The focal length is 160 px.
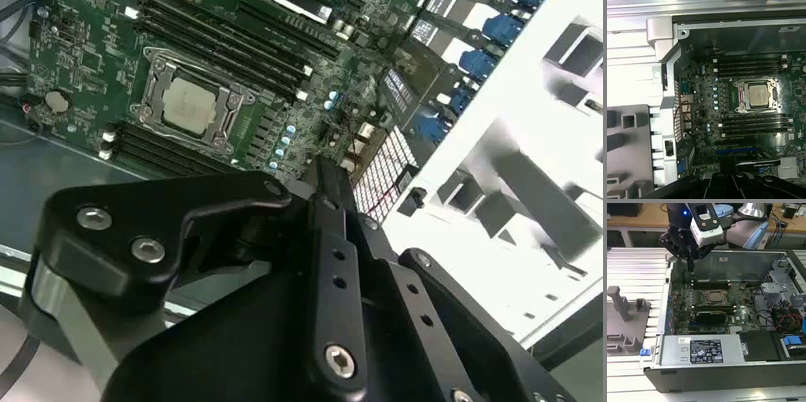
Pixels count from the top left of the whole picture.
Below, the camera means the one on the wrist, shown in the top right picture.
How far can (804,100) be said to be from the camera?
34.8cm

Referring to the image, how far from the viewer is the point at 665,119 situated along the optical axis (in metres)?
0.207

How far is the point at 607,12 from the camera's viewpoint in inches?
15.52

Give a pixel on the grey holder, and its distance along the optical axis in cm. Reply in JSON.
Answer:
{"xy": [609, 145], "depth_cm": 33.5}

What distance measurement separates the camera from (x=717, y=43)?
28.9cm

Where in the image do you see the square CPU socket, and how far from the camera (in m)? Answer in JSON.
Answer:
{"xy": [757, 94], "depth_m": 0.346}

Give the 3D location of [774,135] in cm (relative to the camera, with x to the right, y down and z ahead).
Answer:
(14.9, 7.8, 34.8)

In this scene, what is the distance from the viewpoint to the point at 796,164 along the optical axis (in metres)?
0.338

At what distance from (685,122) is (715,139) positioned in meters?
0.073

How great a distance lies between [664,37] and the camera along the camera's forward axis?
0.214 metres

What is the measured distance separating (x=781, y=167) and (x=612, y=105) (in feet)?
1.302

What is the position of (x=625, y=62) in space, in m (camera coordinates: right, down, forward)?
(-0.185, -0.085, 0.388)

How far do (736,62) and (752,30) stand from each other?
0.129 meters

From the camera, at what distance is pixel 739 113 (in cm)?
35.2

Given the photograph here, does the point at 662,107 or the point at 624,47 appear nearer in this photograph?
the point at 662,107

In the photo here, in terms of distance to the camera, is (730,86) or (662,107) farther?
(730,86)

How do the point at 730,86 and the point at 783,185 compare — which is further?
the point at 730,86

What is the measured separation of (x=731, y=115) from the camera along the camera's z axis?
35.4 cm

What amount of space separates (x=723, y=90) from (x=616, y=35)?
27.7 centimetres
